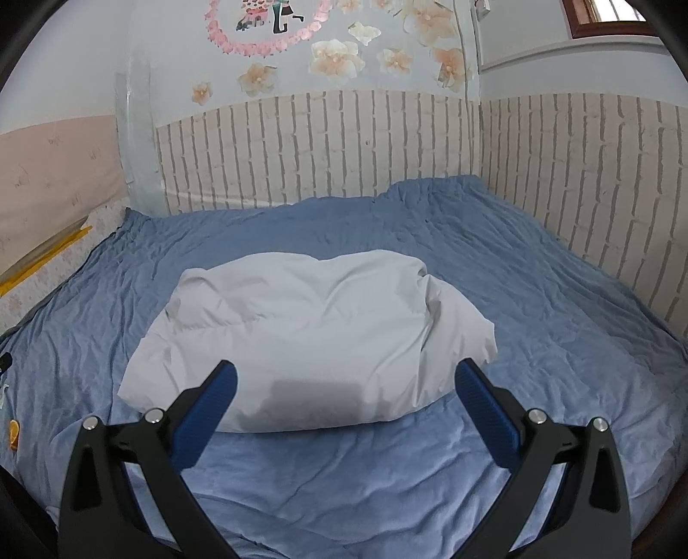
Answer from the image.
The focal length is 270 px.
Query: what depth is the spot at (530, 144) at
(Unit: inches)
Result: About 34.6 inches.
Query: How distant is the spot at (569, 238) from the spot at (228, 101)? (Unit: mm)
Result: My estimate is 1716 millimetres.
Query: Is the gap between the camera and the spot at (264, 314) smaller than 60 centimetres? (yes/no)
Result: yes
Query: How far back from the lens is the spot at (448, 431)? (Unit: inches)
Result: 11.8 inches, roughly.
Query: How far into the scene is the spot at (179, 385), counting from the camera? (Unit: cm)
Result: 26.9 centimetres or so.
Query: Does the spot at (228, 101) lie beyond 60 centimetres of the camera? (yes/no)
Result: yes
